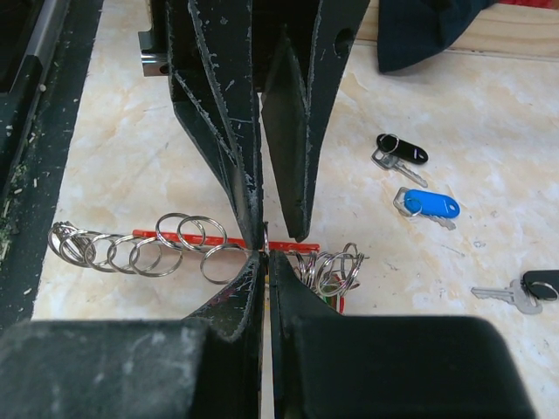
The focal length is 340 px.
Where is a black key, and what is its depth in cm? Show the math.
Position in the image: (389, 143)
Edges: (376, 139), (427, 157)
Apparent size = √((427 − 376)² + (157 − 139)²) = 54 px
True size ≈ 4.8 cm
Depth = focal length × true size / apparent size = 340 × 4.8 / 54 = 30.2 cm
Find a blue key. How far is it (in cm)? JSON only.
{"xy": [430, 204], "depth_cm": 27.3}
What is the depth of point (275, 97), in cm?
14.6
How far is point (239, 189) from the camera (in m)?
0.133
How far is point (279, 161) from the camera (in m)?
0.151
